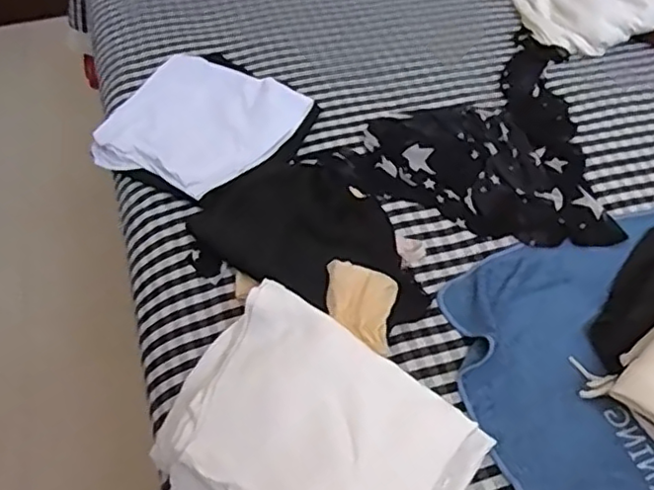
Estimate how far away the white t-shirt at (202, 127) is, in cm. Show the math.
Edge pixels: (91, 150), (313, 102)
True size ≈ 35.7 cm
Size in pixels = sqrt((313 - 91)^2 + (150 - 102)^2) = 227 px
Focal length ≈ 620 px
Depth = focal length * true size / size in pixels = 620 * 35.7 / 227 = 97.5 cm
